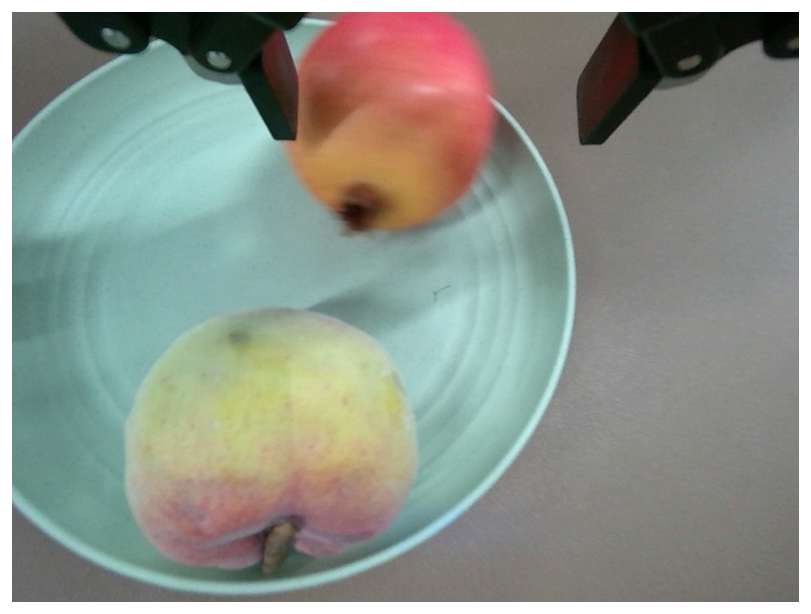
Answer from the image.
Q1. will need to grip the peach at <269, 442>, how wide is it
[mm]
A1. Something like 78 millimetres.

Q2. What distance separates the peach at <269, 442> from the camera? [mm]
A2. I'd estimate 117 millimetres.

